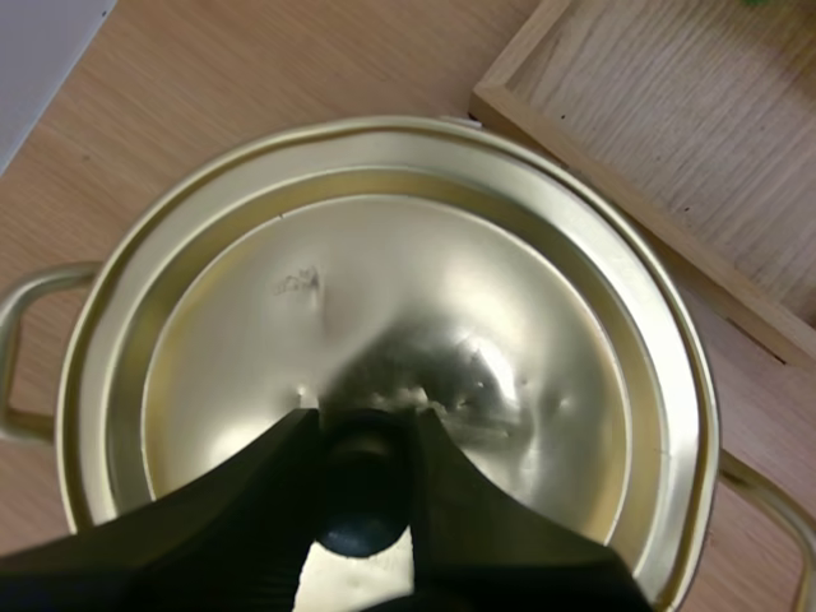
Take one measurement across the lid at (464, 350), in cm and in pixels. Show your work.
Physical size ≈ 15.8 cm
Endpoints: (88, 301), (709, 383)
Size in the image = √((709 − 88)² + (383 − 301)²) = 626 px
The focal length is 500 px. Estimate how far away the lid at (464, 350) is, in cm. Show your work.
Depth = focal length × physical size ÷ size in the image = 500 × 15.8 ÷ 626 = 12.6 cm
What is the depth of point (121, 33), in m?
0.204
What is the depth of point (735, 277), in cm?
16.9
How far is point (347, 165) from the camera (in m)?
0.125
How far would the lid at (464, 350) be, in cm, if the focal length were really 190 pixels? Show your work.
Depth = focal length × physical size ÷ size in the image = 190 × 15.8 ÷ 626 = 4.8 cm
